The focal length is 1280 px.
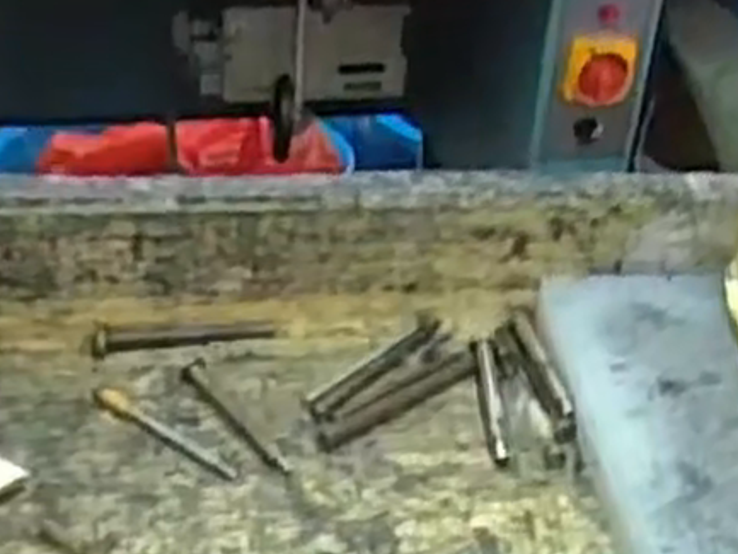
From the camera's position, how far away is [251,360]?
1.947 feet

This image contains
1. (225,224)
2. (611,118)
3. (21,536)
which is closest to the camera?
(21,536)

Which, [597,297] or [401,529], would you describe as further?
[597,297]

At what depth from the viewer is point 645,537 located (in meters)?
0.486

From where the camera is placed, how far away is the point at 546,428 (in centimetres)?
55.8

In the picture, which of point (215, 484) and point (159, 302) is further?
point (159, 302)

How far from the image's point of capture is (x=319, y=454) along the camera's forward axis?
54.4 cm

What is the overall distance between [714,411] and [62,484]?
0.273 meters

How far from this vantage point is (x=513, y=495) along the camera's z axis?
53.5cm

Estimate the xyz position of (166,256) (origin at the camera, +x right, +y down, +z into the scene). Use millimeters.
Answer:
(-93, -9, 589)

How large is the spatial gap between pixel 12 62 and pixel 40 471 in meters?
1.254

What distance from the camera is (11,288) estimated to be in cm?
58.1

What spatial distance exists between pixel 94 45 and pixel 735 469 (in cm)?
126.3

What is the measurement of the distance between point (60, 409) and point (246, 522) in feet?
0.352

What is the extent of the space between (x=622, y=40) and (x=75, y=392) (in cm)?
89.7

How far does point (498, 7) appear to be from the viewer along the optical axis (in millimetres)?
1453

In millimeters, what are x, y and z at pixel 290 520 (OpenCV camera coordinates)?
(-31, 97, 513)

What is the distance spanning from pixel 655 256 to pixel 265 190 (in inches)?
7.54

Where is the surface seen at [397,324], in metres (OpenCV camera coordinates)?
(0.014, 0.023, 0.622)

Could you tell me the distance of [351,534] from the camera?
50.8cm

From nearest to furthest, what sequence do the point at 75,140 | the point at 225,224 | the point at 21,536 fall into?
the point at 21,536
the point at 225,224
the point at 75,140

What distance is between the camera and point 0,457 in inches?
20.62

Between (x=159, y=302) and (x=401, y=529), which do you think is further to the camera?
(x=159, y=302)
